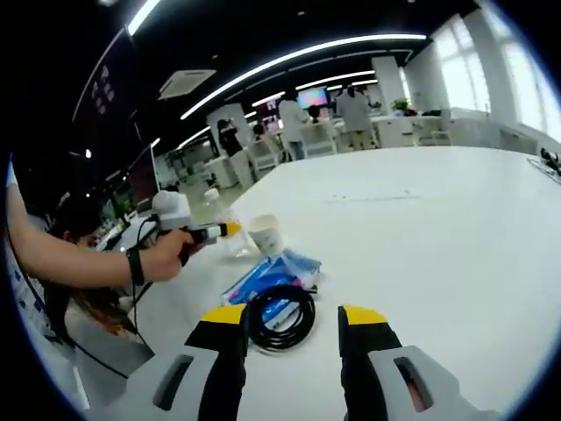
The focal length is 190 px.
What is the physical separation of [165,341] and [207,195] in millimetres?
349

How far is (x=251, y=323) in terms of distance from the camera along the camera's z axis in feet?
0.820

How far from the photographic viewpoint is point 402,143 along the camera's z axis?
2.603m

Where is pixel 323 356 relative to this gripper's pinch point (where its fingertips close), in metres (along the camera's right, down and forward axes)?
(0.035, 0.130, 0.069)

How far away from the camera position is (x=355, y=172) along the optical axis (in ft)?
2.334

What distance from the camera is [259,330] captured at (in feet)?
0.794

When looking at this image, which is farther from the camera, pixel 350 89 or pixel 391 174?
pixel 350 89

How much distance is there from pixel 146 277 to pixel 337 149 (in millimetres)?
2824

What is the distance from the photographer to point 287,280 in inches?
12.35

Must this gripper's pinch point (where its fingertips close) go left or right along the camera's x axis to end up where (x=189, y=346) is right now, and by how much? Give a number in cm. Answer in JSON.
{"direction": "left", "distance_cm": 5.0}

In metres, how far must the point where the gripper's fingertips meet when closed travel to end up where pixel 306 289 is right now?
0.164

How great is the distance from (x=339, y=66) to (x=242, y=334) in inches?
256.58

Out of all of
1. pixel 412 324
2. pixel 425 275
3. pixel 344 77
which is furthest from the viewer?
pixel 344 77

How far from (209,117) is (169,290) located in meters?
5.443

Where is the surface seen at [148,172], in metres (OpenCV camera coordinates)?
(-0.501, -0.165, 0.504)

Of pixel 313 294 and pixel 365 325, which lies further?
pixel 313 294

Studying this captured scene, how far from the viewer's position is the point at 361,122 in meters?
2.408

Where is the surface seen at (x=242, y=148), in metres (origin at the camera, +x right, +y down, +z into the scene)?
(-0.943, -1.398, 3.438)

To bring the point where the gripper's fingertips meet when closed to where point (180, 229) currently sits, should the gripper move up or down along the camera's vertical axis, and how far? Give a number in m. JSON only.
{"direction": "up", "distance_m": 0.035}

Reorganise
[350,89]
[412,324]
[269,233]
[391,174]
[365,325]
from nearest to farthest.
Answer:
1. [365,325]
2. [412,324]
3. [269,233]
4. [391,174]
5. [350,89]

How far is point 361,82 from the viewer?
436.5 cm

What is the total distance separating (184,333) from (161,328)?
8.5 centimetres

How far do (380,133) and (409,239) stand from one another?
3042 mm

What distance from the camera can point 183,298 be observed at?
369 mm

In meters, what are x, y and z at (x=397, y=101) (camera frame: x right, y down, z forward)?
(2.103, -2.290, 2.628)

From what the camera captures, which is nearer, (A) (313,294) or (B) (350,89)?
(A) (313,294)

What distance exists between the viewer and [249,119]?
4761 mm
